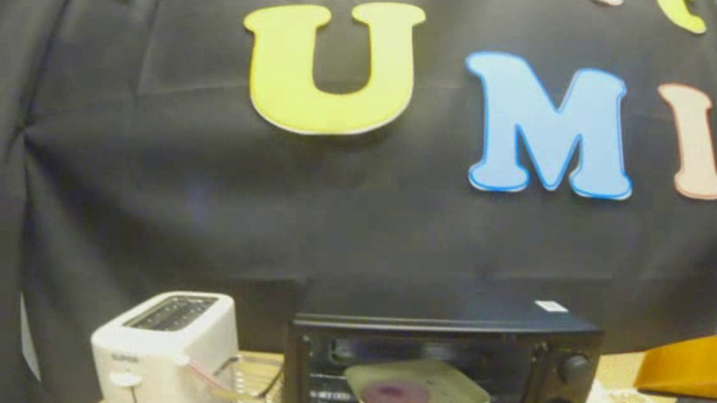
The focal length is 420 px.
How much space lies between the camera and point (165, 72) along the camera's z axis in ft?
2.482

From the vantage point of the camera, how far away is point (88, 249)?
0.727 meters

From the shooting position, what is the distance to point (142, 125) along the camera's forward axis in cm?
74.2

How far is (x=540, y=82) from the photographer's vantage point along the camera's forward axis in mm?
789

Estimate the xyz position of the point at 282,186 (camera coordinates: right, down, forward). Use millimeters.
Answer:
(-142, -33, 760)

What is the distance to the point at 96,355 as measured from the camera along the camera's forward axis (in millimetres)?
377

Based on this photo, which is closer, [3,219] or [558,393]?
[558,393]

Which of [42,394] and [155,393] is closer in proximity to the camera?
[155,393]

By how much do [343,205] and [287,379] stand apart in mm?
416

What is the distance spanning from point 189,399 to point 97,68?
32.00 inches

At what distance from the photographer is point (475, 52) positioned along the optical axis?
0.789 m

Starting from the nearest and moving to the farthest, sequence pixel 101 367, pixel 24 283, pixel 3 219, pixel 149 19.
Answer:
pixel 101 367 → pixel 3 219 → pixel 24 283 → pixel 149 19

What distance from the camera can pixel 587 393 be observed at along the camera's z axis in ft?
1.289

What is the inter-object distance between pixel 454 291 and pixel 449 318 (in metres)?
0.139

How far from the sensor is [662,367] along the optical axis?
0.536m

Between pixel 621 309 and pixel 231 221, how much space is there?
86.9cm

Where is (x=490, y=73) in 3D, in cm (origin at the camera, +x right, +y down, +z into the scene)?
(27.5, -31.2, 78.7)

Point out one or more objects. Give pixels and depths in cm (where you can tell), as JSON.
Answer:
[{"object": "small clear container", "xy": [253, 402]}, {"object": "black electric oven", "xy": [563, 348], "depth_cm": 39.7}, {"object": "white toaster", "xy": [163, 369], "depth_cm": 38.0}]
